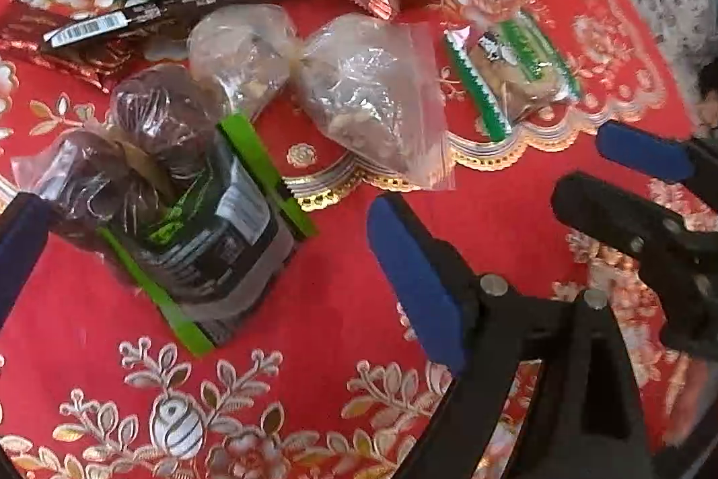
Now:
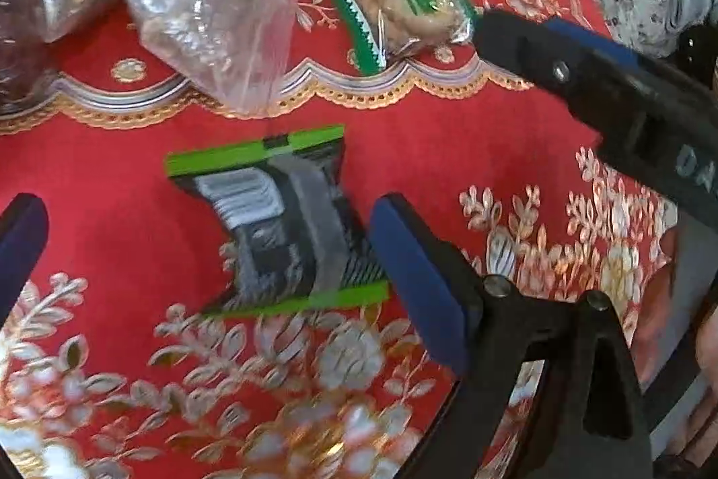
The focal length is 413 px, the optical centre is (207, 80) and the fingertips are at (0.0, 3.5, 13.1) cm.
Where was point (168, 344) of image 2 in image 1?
[355, 397]
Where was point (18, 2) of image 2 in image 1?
[198, 97]
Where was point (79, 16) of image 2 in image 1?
[256, 108]
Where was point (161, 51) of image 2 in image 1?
[349, 142]
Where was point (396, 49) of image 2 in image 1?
[515, 115]
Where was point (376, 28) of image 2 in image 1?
[500, 99]
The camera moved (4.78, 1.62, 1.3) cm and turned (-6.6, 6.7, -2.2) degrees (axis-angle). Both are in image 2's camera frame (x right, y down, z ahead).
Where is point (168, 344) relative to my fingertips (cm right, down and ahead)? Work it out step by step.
Match in image 1: (355, 397)
Lens distortion: too large to triangulate
Estimated depth: about 11.3 cm
Right of the camera: about -1.3 cm
Down from the camera: about 8.5 cm
Offset = (right, down, depth) - fingertips = (-1.3, 8.5, 11.3) - (0.0, 3.5, 13.1) = (-1.3, 5.0, -1.8) cm
Between the fingers? no
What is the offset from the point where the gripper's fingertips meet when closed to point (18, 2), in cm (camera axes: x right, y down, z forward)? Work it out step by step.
Match in image 1: (198, 97)
Lens distortion: too large to triangulate
Estimated depth: about 12.6 cm
Right of the camera: about -6.3 cm
Down from the camera: about -2.6 cm
Offset = (right, down, depth) - fingertips = (-6.3, -2.6, 12.6) - (0.0, 3.5, 13.1) = (-6.3, -6.1, -0.5) cm
Between the fingers? no
